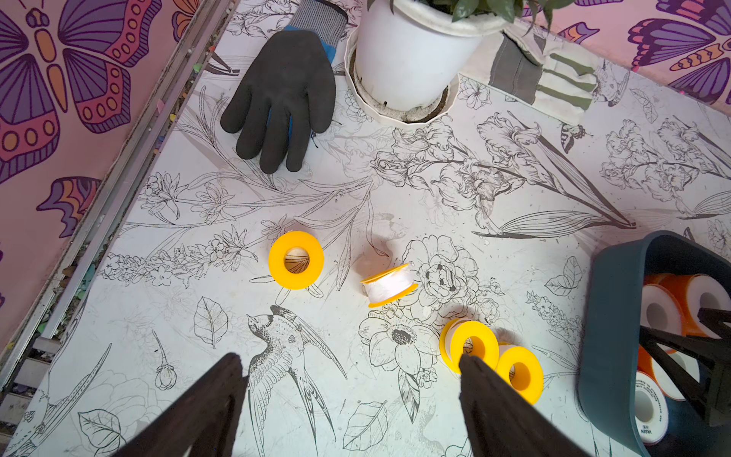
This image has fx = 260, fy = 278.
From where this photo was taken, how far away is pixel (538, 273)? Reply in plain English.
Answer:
In this image, the depth of pixel (538, 273) is roughly 0.344 metres.
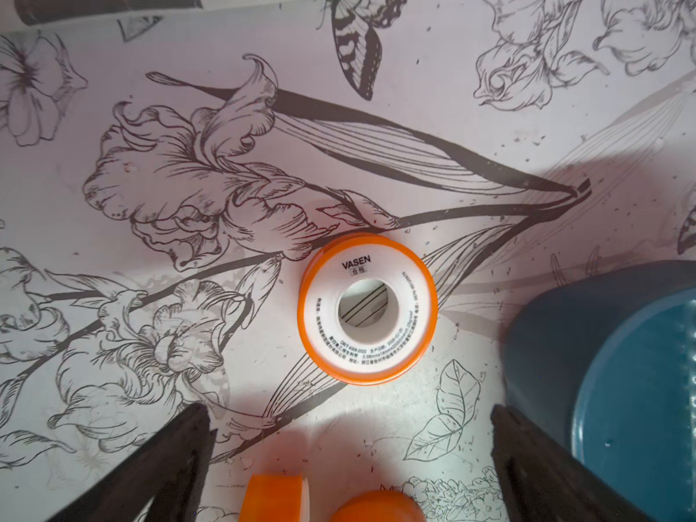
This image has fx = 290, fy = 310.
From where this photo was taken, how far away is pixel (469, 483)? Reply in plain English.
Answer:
In this image, the depth of pixel (469, 483) is roughly 0.189 metres.
